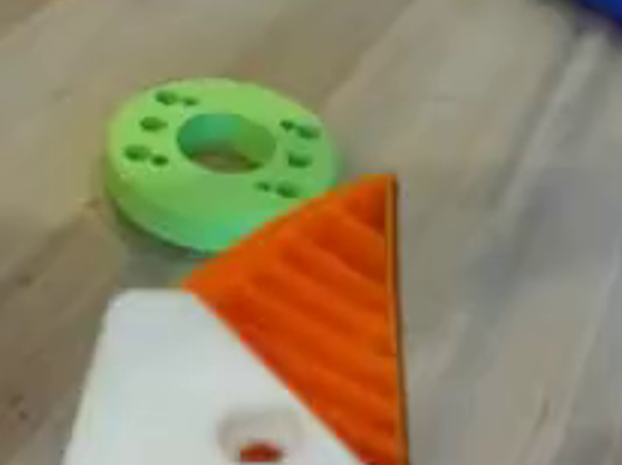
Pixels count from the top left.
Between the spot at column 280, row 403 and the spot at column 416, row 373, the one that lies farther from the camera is the spot at column 416, row 373.
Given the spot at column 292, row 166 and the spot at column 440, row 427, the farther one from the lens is the spot at column 292, row 166.
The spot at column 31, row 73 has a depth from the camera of 18.4 inches.
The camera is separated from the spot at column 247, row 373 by 5.7 inches.
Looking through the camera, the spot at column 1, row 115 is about 17.5 inches away.
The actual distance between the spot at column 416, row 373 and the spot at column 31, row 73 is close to 8.4 inches.
